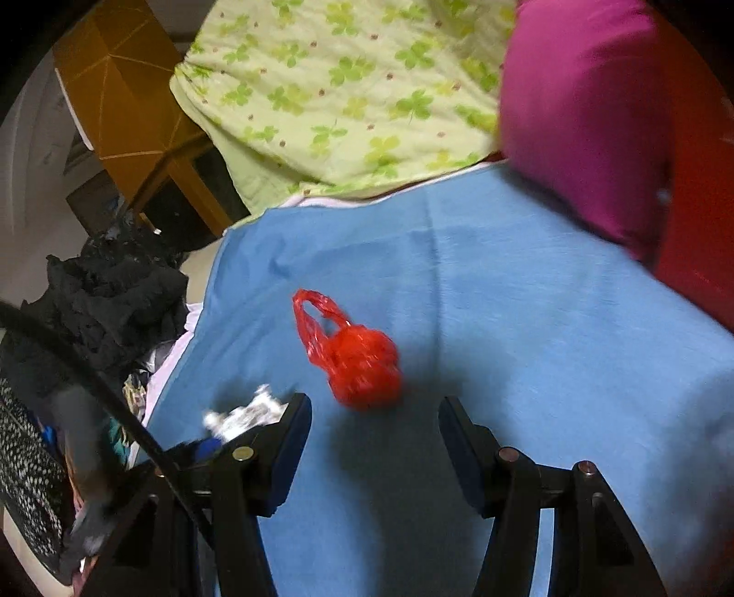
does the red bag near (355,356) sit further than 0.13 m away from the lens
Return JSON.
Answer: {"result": true}
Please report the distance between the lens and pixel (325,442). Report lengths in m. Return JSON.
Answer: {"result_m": 0.215}
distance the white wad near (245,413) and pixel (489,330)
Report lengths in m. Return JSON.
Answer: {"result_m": 0.209}
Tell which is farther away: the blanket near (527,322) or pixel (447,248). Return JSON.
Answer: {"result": "pixel (447,248)"}
